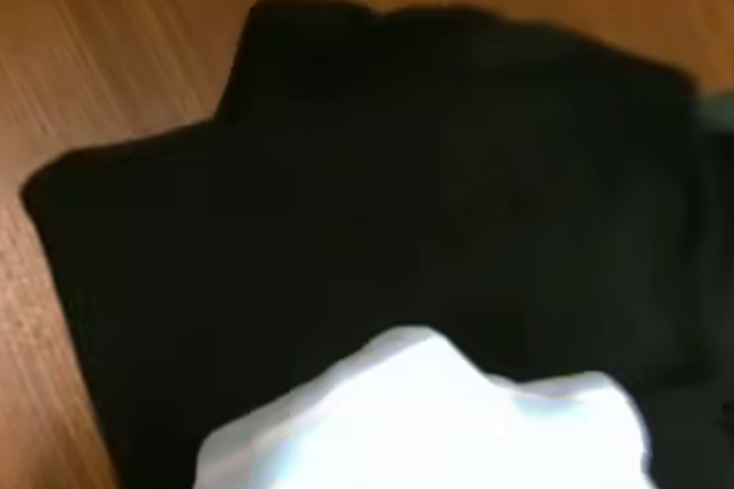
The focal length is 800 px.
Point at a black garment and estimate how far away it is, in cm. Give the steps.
Pixel: (440, 178)
Endpoints: (71, 328), (689, 117)
Apparent span = √((689 − 71)² + (328 − 117)²) = 653 px
Actual span ≈ 18.6 cm
Depth = focal length × actual span ÷ apparent span = 800 × 18.6 ÷ 653 = 22.8 cm
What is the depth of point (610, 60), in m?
0.24
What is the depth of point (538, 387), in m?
0.17
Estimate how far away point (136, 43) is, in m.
0.22
